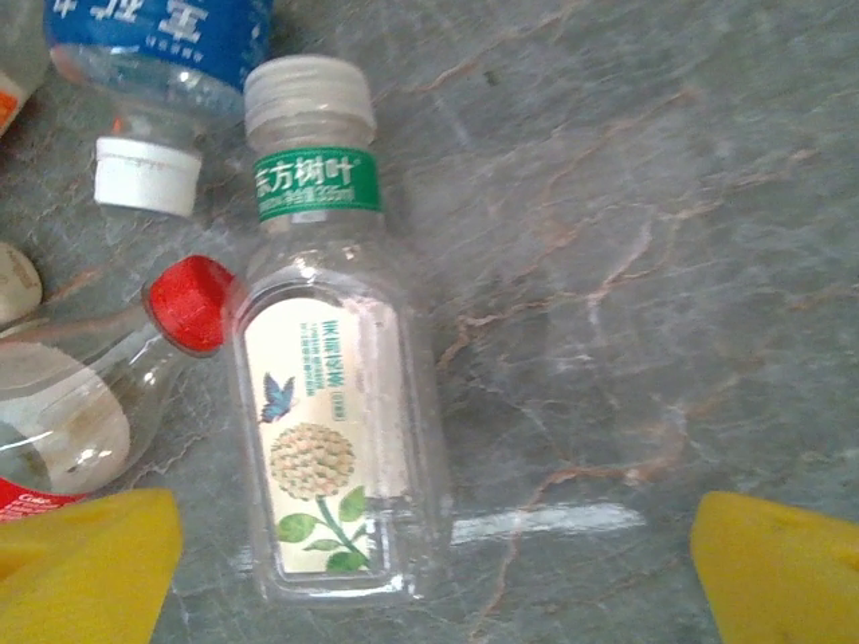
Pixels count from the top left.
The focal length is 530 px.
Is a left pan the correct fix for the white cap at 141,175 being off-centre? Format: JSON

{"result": "yes"}

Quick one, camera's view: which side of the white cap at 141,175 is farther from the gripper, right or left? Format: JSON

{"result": "left"}

